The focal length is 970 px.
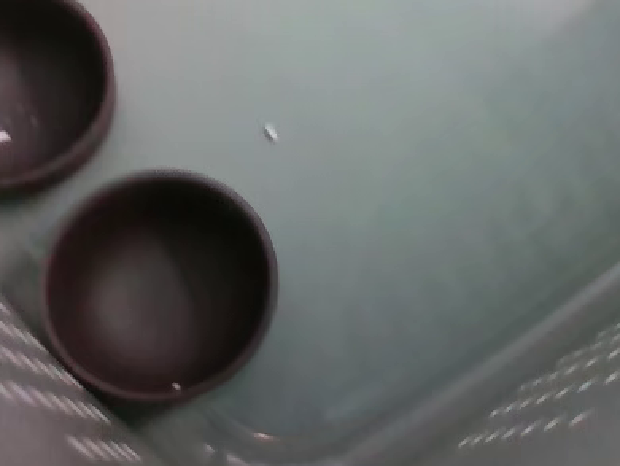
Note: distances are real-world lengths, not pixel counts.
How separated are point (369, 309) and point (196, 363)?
4.2 cm

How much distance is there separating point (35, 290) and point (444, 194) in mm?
97

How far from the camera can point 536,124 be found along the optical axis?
240 millimetres

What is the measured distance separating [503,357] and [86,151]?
4.18 inches

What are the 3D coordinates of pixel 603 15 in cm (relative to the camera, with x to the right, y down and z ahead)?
(7.7, -5.7, 24.8)

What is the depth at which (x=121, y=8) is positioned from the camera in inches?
9.47

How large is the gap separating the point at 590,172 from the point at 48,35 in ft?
0.441

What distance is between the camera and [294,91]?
0.238m

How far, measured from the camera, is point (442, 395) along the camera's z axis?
0.223 m

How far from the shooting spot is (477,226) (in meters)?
0.233

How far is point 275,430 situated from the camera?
0.721ft

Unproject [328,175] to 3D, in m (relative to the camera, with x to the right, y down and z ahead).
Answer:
(0.004, -0.014, 0.234)

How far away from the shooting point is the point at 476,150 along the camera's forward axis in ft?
0.780

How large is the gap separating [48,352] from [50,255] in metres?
0.021

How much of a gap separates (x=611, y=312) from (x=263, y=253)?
0.087 meters

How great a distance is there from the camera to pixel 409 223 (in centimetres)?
23.2

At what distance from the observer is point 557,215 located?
23.5cm

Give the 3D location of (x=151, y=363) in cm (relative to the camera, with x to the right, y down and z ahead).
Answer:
(-3.4, 2.8, 21.7)
